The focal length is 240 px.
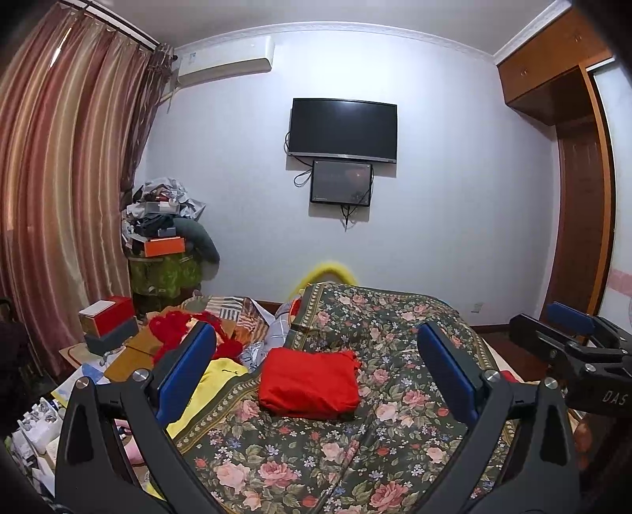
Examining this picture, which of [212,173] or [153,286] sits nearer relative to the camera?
[153,286]

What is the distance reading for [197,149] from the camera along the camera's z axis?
1.62m

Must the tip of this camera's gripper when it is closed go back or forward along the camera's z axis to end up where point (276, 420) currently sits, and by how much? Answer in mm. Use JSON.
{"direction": "forward", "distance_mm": 280}

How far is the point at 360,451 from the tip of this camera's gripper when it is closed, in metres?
0.42

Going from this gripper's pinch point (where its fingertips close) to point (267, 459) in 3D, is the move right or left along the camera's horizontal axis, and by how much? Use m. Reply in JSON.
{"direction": "left", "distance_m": 0.081}

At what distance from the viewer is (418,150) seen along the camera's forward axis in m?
1.50

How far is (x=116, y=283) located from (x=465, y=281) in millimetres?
2617

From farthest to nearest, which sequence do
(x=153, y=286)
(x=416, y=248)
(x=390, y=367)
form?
(x=416, y=248)
(x=153, y=286)
(x=390, y=367)

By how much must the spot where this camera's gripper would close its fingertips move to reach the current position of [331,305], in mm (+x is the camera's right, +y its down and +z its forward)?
(57, 147, 713)

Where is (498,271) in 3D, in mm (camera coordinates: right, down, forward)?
(1543, 139, 1608)

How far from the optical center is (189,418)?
347mm

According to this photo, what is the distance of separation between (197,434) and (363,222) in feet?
5.05

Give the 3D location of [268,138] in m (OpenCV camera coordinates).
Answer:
(-0.336, -0.830, 1.572)

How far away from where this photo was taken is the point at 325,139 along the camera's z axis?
4.845 ft

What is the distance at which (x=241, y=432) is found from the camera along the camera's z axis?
0.34 m

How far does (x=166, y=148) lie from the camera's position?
64.55 inches

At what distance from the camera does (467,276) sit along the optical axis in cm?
164.6

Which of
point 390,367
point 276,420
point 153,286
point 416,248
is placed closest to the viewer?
point 276,420

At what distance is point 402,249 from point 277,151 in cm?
113.1

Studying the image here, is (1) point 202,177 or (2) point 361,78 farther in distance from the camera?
(1) point 202,177

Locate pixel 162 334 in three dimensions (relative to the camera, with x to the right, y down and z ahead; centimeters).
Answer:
(-42.9, 22.5, 55.2)

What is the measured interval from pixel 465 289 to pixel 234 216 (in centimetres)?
190.4

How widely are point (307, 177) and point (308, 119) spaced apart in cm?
41.3

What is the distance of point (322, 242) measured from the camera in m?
1.69

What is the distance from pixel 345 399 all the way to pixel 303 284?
4.373 feet

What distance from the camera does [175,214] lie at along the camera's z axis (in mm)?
1474

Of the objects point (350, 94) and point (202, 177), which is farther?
point (202, 177)
